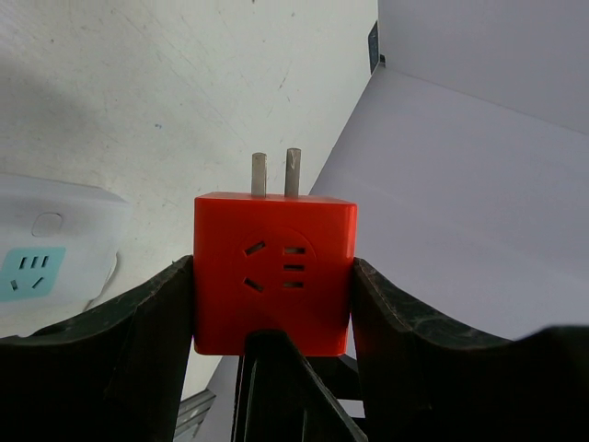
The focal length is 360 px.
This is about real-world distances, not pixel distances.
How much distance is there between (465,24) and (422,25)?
0.229ft

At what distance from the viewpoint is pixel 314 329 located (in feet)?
0.437

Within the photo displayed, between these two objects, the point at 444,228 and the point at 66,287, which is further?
the point at 444,228

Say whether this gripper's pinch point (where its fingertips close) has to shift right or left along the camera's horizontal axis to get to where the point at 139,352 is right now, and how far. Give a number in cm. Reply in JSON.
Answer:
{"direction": "left", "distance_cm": 3.3}

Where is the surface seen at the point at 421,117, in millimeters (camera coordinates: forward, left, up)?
(704, -263, 210)

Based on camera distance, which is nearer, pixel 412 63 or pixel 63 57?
pixel 63 57

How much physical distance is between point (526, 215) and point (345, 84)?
1.278ft

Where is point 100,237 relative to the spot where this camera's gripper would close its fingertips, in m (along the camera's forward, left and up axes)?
(0.094, 0.121, 0.008)

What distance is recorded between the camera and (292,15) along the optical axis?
0.372 meters

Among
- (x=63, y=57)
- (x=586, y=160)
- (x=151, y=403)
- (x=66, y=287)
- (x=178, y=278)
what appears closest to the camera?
(x=151, y=403)

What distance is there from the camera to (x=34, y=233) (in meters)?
0.200

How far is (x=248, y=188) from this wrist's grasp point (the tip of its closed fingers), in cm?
31.8

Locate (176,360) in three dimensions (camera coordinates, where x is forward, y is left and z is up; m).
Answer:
(0.122, 0.038, -0.046)

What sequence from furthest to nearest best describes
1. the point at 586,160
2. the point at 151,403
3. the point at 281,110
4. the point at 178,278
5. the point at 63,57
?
the point at 586,160 > the point at 281,110 > the point at 63,57 > the point at 178,278 > the point at 151,403

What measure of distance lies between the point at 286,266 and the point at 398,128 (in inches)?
25.75

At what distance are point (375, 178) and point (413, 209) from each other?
3.68 inches

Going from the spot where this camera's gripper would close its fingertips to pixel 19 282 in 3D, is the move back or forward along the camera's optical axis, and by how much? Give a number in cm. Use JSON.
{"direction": "forward", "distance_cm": 5.5}

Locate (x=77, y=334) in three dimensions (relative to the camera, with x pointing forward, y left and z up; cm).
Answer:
(7.0, 4.1, -2.2)

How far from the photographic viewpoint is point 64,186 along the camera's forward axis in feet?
0.727

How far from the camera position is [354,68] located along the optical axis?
23.60 inches

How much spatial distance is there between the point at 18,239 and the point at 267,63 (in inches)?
11.04

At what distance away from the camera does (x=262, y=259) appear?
127 mm

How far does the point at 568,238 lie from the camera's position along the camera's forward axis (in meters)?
0.603

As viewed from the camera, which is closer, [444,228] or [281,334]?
[281,334]

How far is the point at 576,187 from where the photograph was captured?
24.18 inches

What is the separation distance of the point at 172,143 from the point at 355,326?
236 millimetres

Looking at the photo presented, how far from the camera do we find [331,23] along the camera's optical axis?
1.487 ft
